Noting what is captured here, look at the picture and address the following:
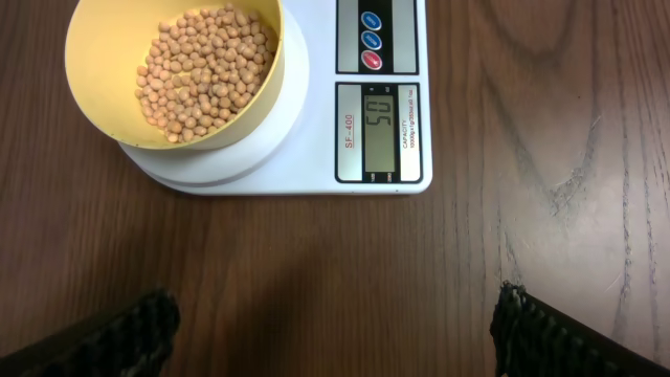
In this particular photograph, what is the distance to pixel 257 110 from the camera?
17.1 centimetres

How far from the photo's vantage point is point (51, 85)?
279mm

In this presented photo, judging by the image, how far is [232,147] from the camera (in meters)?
0.21

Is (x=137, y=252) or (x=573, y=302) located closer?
(x=573, y=302)

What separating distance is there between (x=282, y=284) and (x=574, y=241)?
184 mm

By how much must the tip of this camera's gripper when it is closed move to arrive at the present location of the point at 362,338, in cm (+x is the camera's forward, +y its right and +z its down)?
(11.3, 1.6, 5.8)

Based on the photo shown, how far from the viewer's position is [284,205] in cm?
23.0

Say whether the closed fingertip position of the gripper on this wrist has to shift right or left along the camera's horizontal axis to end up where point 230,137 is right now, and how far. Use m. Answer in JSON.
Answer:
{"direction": "left", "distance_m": 0.055}

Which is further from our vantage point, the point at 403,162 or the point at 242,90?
the point at 403,162

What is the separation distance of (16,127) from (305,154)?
251 millimetres

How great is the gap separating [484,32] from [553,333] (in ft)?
0.74

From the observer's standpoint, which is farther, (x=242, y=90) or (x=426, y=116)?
(x=426, y=116)

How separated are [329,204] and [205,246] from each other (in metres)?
0.09

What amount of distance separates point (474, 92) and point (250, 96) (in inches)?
5.87

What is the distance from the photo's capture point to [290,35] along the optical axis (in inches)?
8.55

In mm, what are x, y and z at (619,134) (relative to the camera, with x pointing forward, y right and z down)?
(216, 181, -35)

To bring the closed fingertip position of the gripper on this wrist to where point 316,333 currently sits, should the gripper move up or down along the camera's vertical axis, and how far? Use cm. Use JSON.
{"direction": "down", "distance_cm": 5.6}

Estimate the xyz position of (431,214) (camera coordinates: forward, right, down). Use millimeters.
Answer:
(219, 60, 16)

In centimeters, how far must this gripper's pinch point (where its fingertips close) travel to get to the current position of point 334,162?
12.8

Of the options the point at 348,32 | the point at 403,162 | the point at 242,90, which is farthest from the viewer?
the point at 348,32

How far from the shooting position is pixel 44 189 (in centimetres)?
26.0

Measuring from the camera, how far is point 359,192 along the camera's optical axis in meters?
0.21

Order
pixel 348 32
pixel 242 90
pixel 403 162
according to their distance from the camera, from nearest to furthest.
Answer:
1. pixel 242 90
2. pixel 403 162
3. pixel 348 32

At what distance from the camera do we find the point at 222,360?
215mm

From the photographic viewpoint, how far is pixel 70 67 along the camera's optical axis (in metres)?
0.18

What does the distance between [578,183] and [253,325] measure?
225 millimetres

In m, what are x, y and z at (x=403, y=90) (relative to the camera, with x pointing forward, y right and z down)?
(0.223, 0.043, -0.065)
